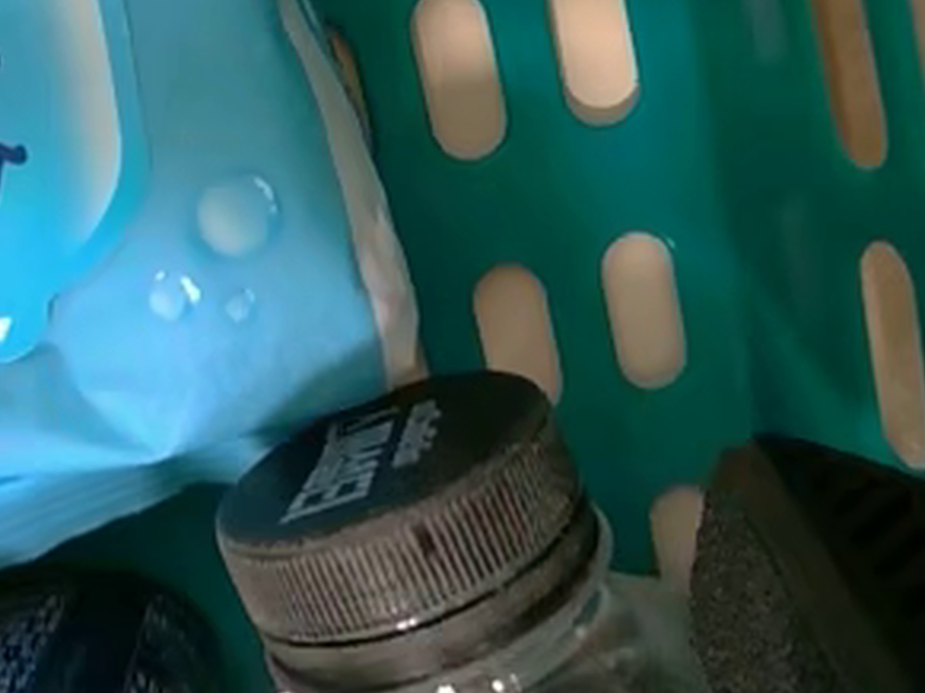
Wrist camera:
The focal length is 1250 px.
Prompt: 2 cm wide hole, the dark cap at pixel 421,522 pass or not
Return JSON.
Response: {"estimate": false}

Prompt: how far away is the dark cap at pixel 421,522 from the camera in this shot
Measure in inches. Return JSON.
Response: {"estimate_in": 4.8}

